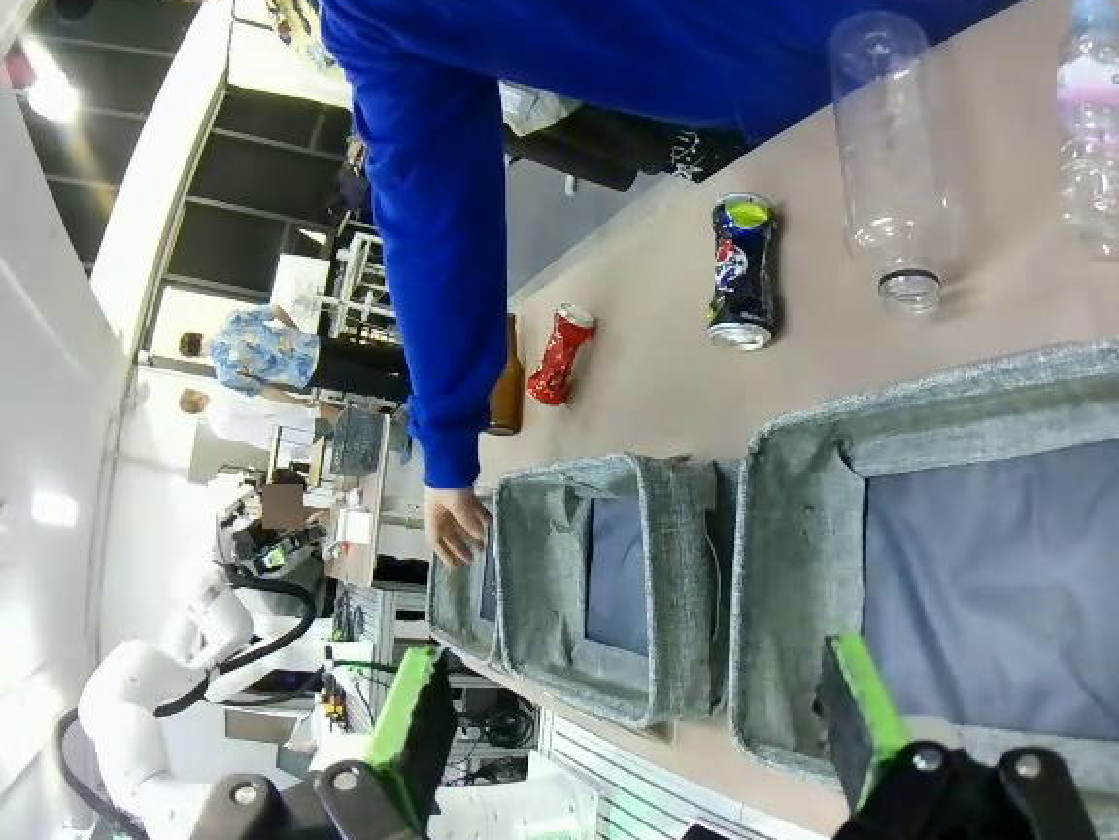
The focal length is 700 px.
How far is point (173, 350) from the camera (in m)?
5.228
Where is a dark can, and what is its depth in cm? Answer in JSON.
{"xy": [743, 269], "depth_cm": 56.5}
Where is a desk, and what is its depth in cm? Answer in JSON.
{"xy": [816, 362], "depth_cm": 53.3}
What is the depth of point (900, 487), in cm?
43.9
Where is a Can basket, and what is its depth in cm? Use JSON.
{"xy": [972, 397], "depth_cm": 35.2}
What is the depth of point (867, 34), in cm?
42.3
